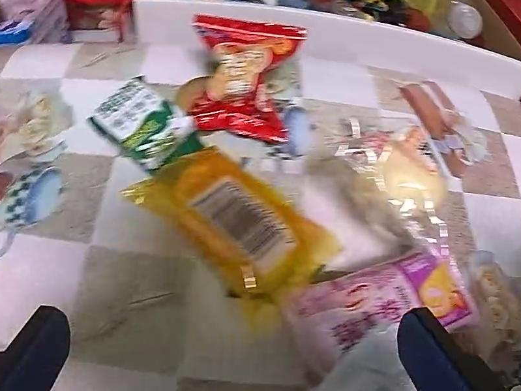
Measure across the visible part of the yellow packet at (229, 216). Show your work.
Real size ≈ 9.2 cm
Edges: (172, 161), (301, 286)
Size in the image = sqrt((301 - 172)^2 + (286 - 161)^2) = 180 px
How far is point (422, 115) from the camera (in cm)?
29.3
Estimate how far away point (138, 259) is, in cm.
21.8
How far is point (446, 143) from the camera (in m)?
0.28
